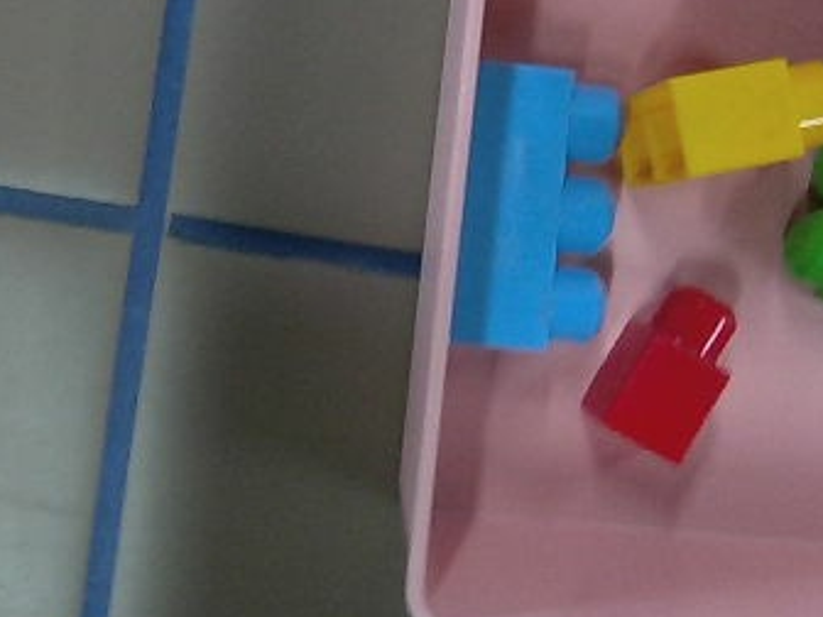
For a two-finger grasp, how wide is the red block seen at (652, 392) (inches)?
~1.5 in

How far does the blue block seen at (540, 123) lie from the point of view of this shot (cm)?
~36.9 cm

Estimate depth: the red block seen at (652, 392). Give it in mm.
~381 mm

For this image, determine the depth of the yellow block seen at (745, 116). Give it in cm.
~35.9 cm

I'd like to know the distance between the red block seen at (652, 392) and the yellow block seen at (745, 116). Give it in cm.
~9.6 cm

